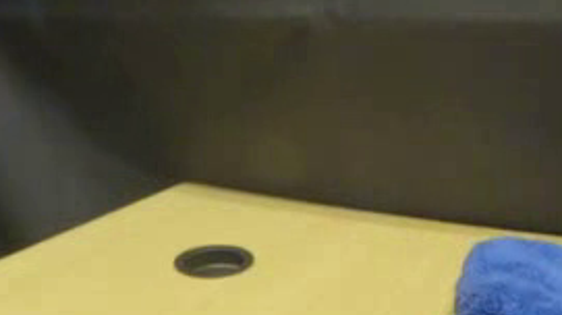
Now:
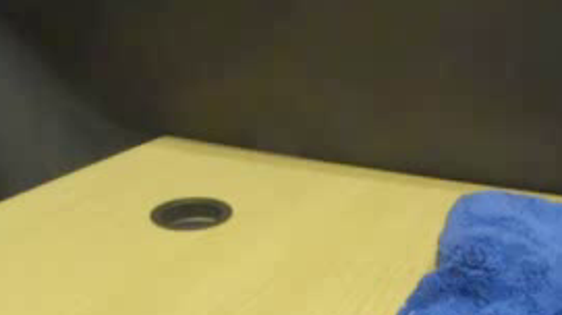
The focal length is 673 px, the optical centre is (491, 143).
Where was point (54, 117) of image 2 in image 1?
[75, 164]
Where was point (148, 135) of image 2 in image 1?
[168, 183]
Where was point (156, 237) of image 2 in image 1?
[180, 284]
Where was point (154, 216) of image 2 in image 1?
[177, 263]
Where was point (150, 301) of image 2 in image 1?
out of view
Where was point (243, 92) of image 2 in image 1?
[261, 138]
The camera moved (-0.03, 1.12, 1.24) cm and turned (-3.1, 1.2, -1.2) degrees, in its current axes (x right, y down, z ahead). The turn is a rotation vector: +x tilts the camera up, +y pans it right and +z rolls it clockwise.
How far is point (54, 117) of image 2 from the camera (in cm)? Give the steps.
Match in image 1: (75, 164)
Lens distortion: too large to triangulate
Estimated depth ≈ 60.6 cm
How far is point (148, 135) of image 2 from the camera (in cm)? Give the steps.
Match in image 1: (168, 183)
Lens distortion: too large to triangulate
Estimated depth ≈ 61.5 cm
